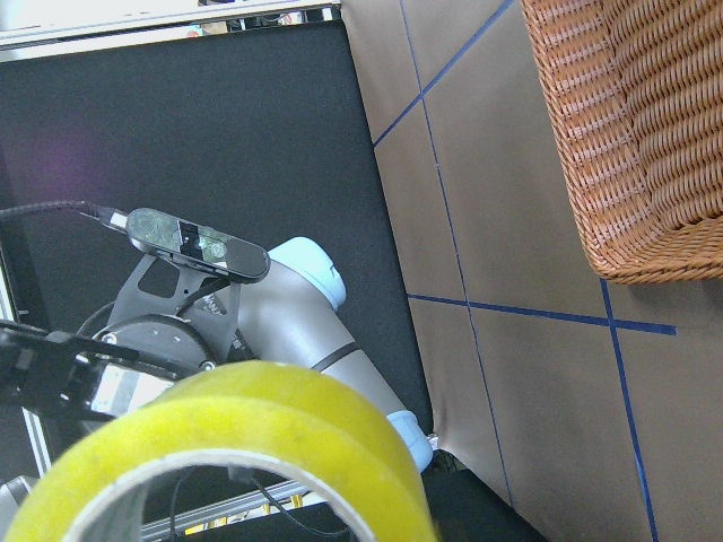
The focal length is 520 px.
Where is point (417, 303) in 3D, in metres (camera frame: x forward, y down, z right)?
(1.317, 0.086, 0.137)

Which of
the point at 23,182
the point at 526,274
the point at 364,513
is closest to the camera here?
the point at 364,513

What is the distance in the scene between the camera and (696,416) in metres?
0.499

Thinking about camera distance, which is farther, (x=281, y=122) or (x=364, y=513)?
(x=281, y=122)

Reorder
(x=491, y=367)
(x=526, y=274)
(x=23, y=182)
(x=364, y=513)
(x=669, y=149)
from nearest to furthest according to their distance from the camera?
(x=364, y=513), (x=669, y=149), (x=526, y=274), (x=491, y=367), (x=23, y=182)

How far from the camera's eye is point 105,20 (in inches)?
47.99

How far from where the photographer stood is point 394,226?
1.350 meters

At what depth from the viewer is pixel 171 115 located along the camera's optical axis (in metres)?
1.295

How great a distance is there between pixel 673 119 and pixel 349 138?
100.6 cm

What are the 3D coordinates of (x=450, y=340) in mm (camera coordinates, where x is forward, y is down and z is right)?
(1131, 154, 189)

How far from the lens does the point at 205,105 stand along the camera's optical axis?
4.294 feet

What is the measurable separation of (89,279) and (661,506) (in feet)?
3.938

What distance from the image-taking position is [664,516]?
1.891ft

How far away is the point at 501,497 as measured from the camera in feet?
3.447

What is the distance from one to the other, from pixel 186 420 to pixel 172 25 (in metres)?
1.377

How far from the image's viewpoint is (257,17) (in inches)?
51.56

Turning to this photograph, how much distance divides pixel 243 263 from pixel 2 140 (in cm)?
119.3

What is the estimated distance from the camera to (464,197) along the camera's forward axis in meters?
0.894

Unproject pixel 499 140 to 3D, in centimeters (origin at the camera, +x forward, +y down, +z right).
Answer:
(73.7, -18.2, 19.3)

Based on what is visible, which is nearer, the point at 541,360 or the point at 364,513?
the point at 364,513

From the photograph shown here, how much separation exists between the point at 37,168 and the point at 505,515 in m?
1.293

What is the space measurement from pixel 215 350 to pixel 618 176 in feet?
1.287

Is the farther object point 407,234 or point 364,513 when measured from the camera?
point 407,234
